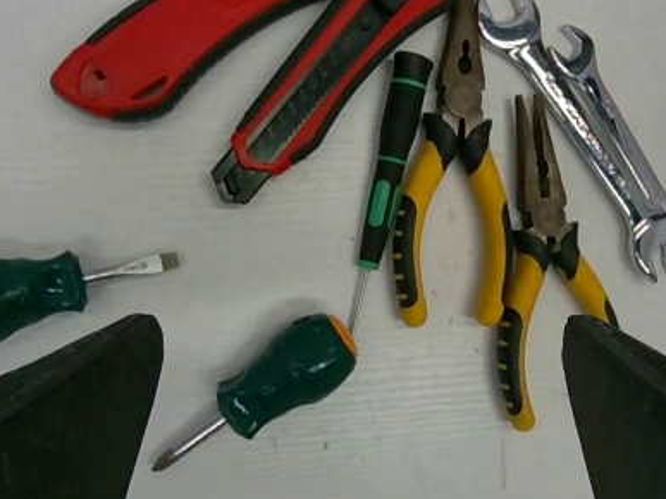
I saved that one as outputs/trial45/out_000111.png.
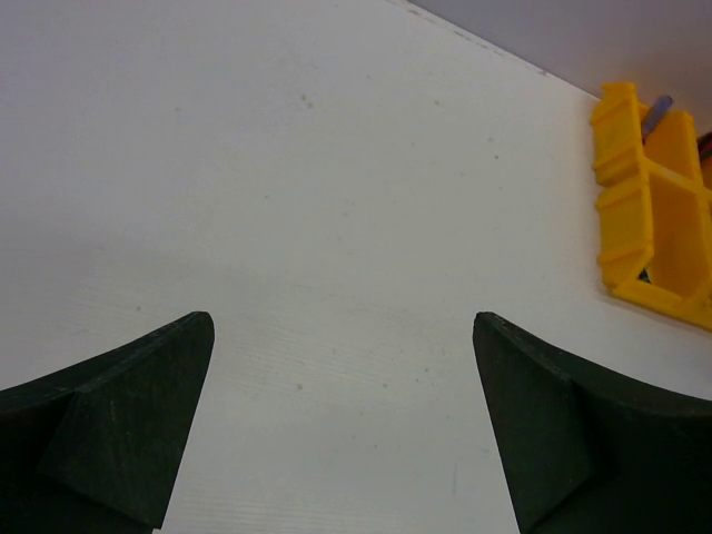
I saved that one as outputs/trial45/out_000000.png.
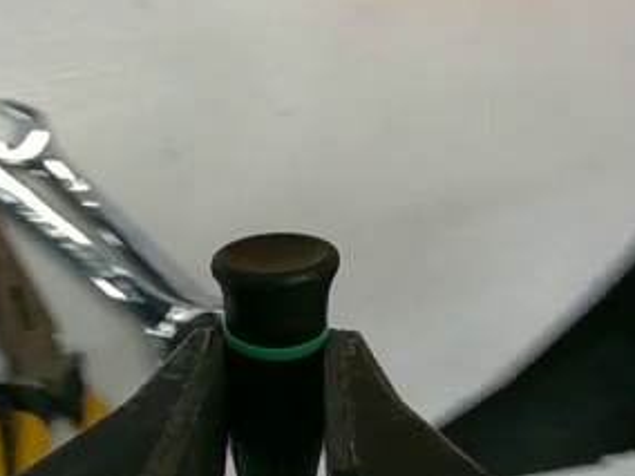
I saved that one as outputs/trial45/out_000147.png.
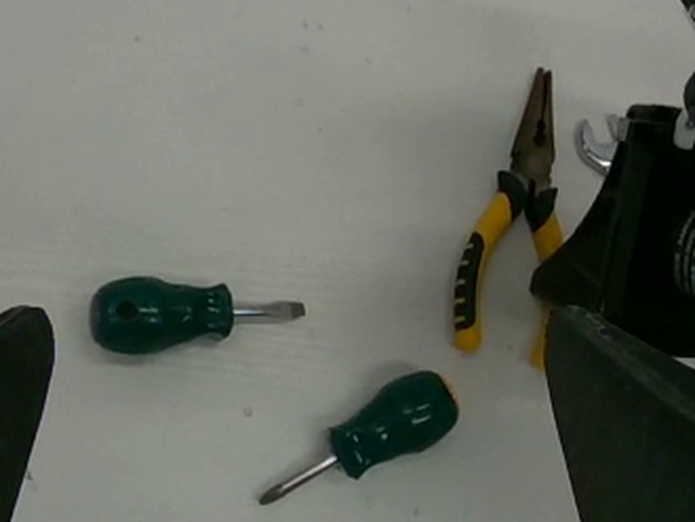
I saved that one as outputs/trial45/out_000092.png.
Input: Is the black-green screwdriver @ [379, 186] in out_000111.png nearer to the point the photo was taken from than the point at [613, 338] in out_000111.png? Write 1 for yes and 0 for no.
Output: 0
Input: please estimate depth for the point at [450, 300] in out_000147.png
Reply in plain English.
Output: Approximately 45.5 centimetres.
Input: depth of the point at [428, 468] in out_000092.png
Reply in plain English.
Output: Its depth is about 38.6 centimetres.
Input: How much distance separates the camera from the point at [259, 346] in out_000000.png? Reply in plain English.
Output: Around 38.9 centimetres.
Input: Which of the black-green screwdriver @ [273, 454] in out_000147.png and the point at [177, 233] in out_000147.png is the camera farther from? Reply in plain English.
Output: the point at [177, 233] in out_000147.png
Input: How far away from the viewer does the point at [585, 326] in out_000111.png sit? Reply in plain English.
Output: It's about 13.3 centimetres away.
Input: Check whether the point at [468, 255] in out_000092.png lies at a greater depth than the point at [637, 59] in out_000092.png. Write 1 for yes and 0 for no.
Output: 0
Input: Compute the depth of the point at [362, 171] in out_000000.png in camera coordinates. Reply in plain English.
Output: Roughly 48.6 centimetres.
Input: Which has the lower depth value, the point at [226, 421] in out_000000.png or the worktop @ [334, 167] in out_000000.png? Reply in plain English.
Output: Going with the point at [226, 421] in out_000000.png.
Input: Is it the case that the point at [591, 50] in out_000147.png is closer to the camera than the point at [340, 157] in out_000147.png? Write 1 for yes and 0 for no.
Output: 0
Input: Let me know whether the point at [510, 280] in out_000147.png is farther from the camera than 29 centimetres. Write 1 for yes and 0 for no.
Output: 1
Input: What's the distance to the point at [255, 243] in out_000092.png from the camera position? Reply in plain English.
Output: 38.8 centimetres or so.
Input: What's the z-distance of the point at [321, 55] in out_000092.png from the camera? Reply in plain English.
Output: About 42.0 centimetres from the camera.
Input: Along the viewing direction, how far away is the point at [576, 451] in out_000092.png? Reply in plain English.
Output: Depth: 13.5 centimetres.
